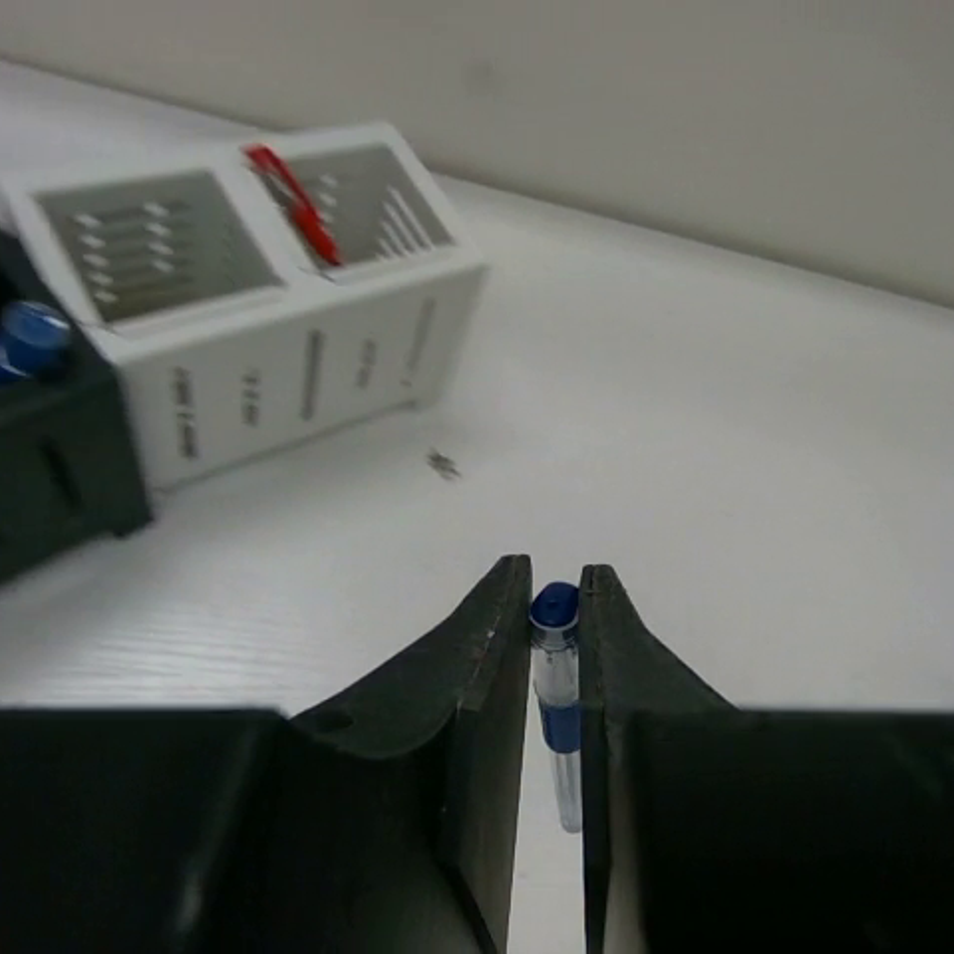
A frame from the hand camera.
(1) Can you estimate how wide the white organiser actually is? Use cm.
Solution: 17.9
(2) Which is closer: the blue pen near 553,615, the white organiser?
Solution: blue pen
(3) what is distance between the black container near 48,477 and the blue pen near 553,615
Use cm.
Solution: 27.1
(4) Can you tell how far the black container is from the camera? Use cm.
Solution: 31.1
